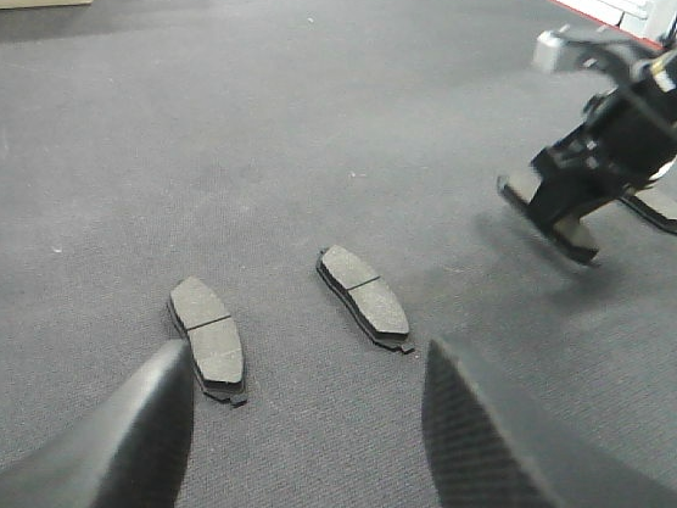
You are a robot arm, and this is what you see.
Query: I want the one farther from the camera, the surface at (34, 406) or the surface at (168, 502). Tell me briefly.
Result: The surface at (34, 406), by depth.
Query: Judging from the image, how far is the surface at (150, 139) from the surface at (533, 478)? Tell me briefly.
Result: They're about 582 mm apart.
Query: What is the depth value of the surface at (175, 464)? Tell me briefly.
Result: It's about 108 mm away.
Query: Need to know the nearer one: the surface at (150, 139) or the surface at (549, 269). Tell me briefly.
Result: That would be the surface at (549, 269).
